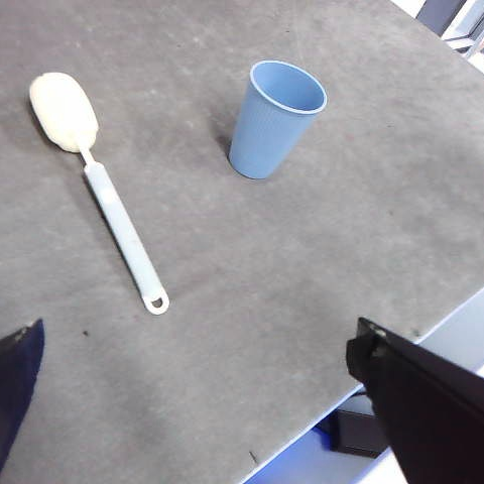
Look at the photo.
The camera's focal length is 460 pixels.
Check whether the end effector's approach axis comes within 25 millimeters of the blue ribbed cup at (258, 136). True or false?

false

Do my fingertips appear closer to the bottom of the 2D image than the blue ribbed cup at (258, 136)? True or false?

True.

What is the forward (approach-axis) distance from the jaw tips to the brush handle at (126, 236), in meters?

Approx. 0.270 meters.

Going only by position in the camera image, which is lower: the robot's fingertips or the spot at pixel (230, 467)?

The spot at pixel (230, 467) is lower in the camera image.

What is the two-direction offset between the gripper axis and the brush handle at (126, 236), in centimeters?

The alignment correction needed for the brush handle at (126, 236) in the gripper's frame is 6.6 centimeters to the left and 6.6 centimeters down.

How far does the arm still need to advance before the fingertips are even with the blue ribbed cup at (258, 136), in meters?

Around 0.366 meters to go.

